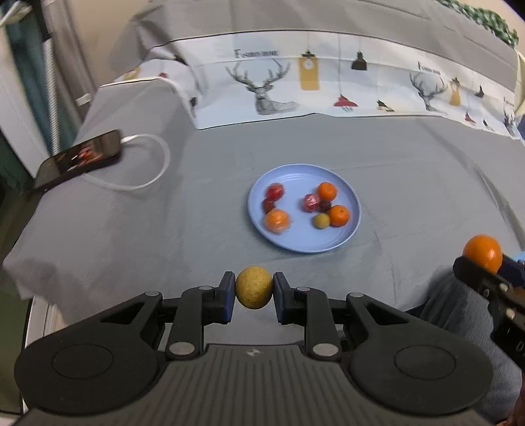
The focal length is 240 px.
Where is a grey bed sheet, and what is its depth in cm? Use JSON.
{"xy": [432, 182], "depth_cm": 46.8}
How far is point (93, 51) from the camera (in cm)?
65.4
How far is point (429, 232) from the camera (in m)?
0.392
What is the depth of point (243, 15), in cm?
51.4
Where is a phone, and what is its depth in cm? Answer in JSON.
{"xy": [101, 151], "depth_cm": 30.1}
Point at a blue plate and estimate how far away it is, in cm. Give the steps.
Pixel: (299, 179)
Opposite edges: (250, 190), (357, 226)
Span in pixels = sqrt((357 - 250)**2 + (226 - 190)**2) = 113 px
Actual span ~ 20.1 cm
Distance = focal length * actual span / span in pixels = 240 * 20.1 / 113 = 42.7 cm
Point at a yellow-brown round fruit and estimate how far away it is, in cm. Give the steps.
Pixel: (254, 284)
Opposite edges: (254, 265), (254, 309)
Span in pixels = 309 - 265 = 44 px
Actual span ~ 2.4 cm
Distance = focal length * actual span / span in pixels = 240 * 2.4 / 44 = 13.1 cm
